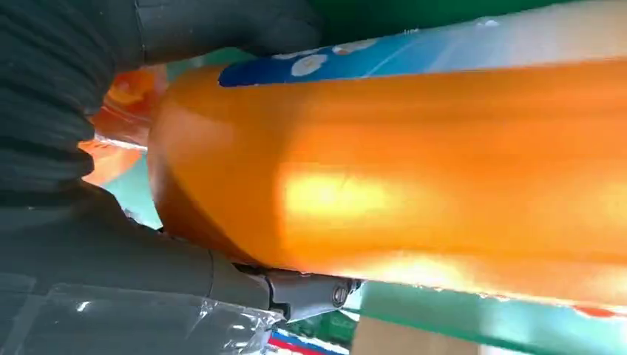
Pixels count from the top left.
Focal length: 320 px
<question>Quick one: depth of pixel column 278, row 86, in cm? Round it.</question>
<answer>~9 centimetres.</answer>
